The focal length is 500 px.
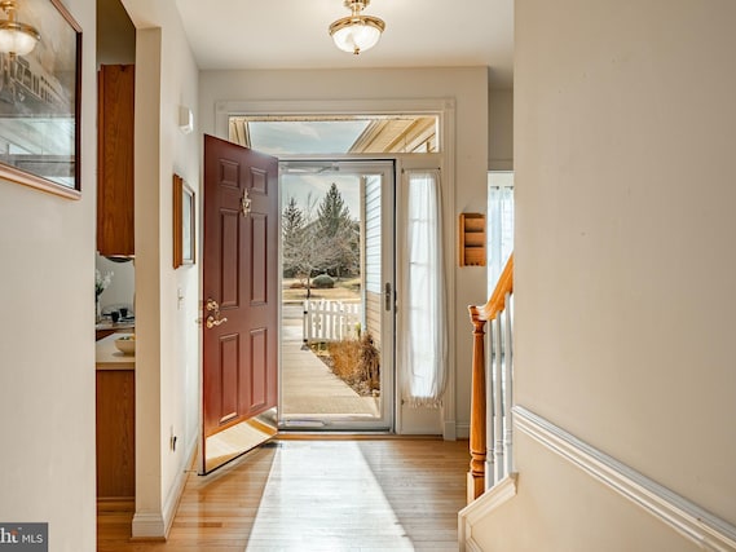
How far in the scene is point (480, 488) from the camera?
2189 mm

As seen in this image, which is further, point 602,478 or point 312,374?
point 312,374

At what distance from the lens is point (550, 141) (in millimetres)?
1505

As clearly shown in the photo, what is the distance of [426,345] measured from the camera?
3756mm

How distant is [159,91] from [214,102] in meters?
1.39

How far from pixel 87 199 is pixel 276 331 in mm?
2394

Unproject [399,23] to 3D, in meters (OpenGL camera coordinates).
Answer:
(0.19, 1.55, -3.04)

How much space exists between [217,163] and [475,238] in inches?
75.2

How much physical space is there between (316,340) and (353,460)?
103 centimetres

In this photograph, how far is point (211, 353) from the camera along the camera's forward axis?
3109 mm

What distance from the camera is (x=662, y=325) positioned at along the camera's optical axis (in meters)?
1.01

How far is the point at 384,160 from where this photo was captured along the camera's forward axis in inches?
151

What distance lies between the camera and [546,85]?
1.53 meters

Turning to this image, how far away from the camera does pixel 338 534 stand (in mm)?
2398

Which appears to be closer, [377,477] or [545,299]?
[545,299]

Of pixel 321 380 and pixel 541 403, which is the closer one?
pixel 541 403

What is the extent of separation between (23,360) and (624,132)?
1.49 meters

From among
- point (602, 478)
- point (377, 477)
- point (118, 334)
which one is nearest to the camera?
point (602, 478)

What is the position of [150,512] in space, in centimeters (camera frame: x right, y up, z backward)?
(-105, -114, -240)

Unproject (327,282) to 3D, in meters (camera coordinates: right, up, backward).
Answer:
(-0.32, -0.05, -3.98)

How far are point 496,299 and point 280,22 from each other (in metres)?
2.18

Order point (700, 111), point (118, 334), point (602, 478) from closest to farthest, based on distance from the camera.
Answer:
point (700, 111)
point (602, 478)
point (118, 334)

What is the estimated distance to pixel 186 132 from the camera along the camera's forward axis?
3003 millimetres
